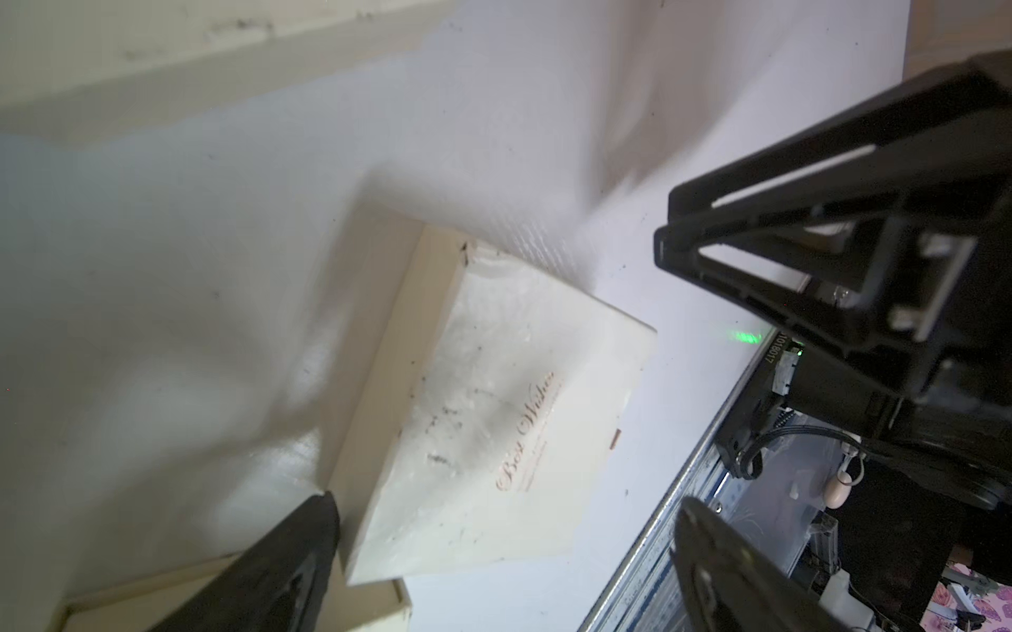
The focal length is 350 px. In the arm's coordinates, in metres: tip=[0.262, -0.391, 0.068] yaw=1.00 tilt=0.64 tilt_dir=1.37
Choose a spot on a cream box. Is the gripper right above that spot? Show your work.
Cream box: at (493, 394)
Going straight down, the gripper lands at: (468, 471)
Error right in the picture: about 0.008 m
Error up in the picture: about 0.023 m
Picture right, in the arm's axes = (cos(yaw), sin(yaw)) = (cos(1.00), sin(1.00)) = (0.540, 0.841)
Picture up, in the arm's axes = (-sin(yaw), cos(yaw)) = (-0.841, 0.540)
Move = error right * picture right + error up * picture up = 0.008 * (0.540, 0.841) + 0.023 * (-0.841, 0.540) = (-0.015, 0.019) m
Goal = tip + move = (0.262, -0.391) + (-0.015, 0.019) = (0.247, -0.372) m
Distance to move = sqrt((-0.015)^2 + 0.019^2) = 0.024 m
Lined up (within 0.02 m)? 0.024 >= 0.02, so no
